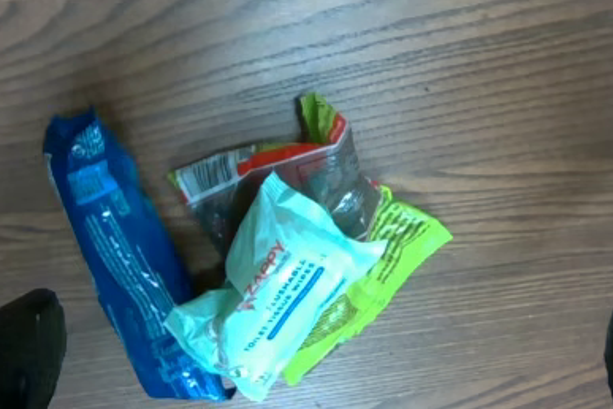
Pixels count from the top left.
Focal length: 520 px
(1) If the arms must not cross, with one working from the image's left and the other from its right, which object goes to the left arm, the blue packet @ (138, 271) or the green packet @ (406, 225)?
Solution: the blue packet
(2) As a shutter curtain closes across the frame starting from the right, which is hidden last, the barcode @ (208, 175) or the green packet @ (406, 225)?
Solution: the barcode
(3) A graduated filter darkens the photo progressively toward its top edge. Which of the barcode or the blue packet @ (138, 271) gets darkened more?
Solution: the barcode
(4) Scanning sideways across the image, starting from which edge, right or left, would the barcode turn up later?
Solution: right
